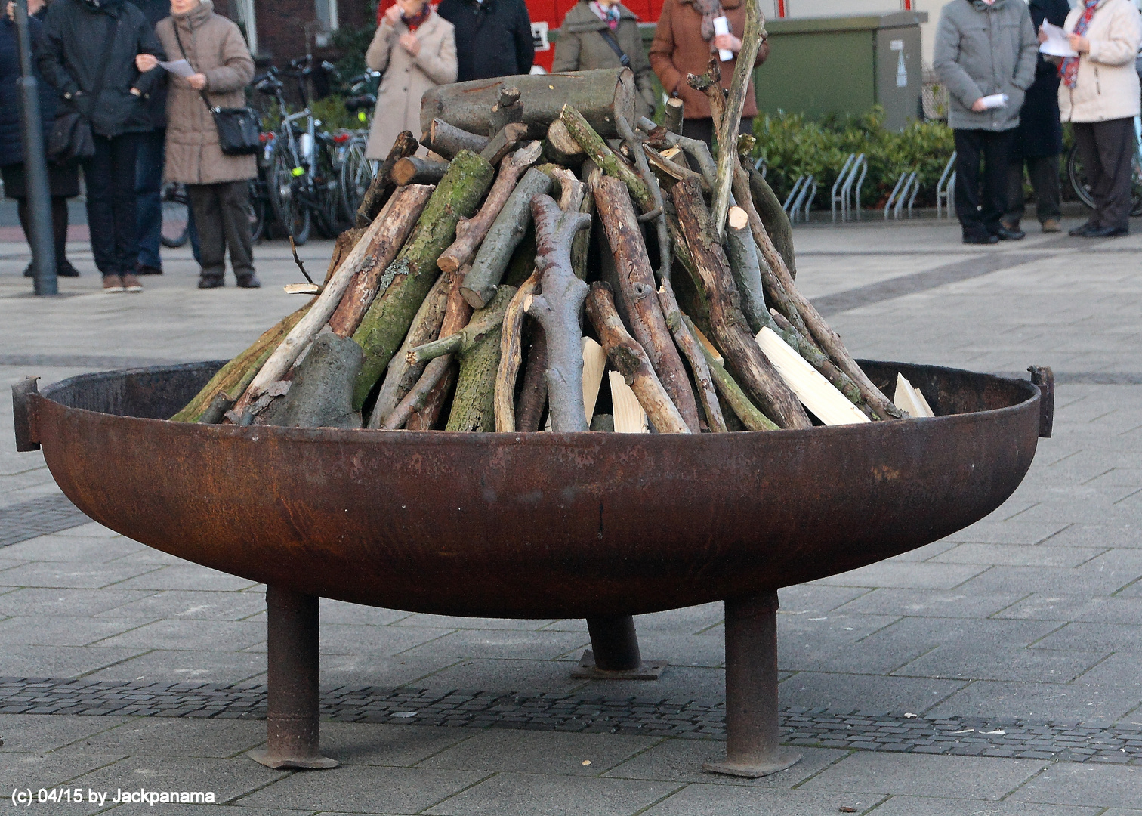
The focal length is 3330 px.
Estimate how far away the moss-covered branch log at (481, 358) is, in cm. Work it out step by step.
Edge pixels: (501, 284), (478, 432)
Actual size ≈ 29.0 cm
Size in pixels = √((501 − 478)² + (432 − 284)²) = 150 px
Depth = focal length × actual size / size in pixels = 3330 × 29.0 / 150 = 643.8 cm
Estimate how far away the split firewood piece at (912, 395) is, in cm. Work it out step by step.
Edge pixels: (896, 382), (934, 416)
Actual size ≈ 11.5 cm
Size in pixels = √((934 − 896)² + (416 − 382)²) = 51 px
Depth = focal length × actual size / size in pixels = 3330 × 11.5 / 51 = 750.9 cm
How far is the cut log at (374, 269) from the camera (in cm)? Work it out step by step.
Edge pixels: (417, 184), (335, 332)
Actual size ≈ 35.1 cm
Size in pixels = √((417 − 335)² + (332 − 184)²) = 169 px
Depth = focal length × actual size / size in pixels = 3330 × 35.1 / 169 = 691.6 cm
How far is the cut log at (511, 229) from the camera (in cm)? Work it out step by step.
Edge pixels: (541, 171), (470, 305)
Actual size ≈ 30.0 cm
Size in pixels = √((541 − 470)² + (305 − 171)²) = 152 px
Depth = focal length × actual size / size in pixels = 3330 × 30.0 / 152 = 657.2 cm
